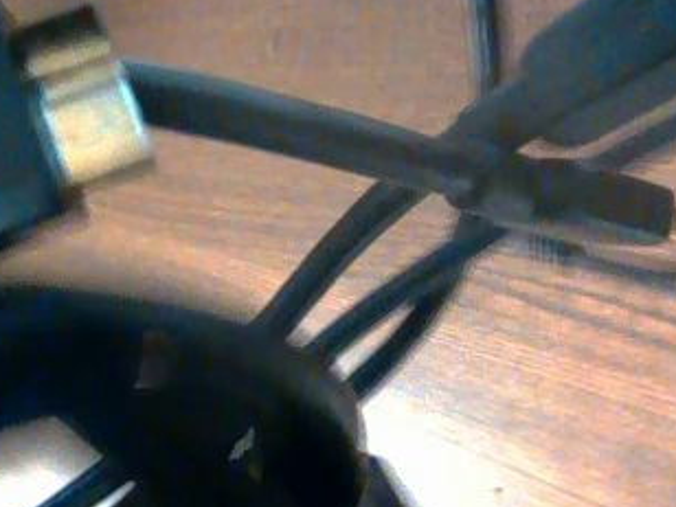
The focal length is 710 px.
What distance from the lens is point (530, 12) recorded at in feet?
1.13

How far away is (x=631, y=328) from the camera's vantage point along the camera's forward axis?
0.30m

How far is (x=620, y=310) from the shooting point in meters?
0.30

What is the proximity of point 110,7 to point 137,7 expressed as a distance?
0.04 m

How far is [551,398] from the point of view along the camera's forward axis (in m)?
0.32

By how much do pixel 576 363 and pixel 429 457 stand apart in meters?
0.09

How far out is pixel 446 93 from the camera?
36.8 cm

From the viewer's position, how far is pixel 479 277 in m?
0.34

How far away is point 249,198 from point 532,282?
198 mm

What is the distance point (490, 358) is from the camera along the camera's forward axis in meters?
0.34

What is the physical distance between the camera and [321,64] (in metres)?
0.43

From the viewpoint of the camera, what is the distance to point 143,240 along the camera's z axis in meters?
0.52

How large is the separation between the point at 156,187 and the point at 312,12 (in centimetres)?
17.6

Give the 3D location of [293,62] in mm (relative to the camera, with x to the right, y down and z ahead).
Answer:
(-29, -119, 442)

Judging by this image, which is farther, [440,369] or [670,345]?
[440,369]

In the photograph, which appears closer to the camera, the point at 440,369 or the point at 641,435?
the point at 641,435

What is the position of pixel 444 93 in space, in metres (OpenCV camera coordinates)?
(0.053, -0.082, 0.369)

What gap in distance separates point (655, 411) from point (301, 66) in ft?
0.90

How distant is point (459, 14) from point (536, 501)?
236 millimetres

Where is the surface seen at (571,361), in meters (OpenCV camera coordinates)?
(0.098, 0.046, 0.312)
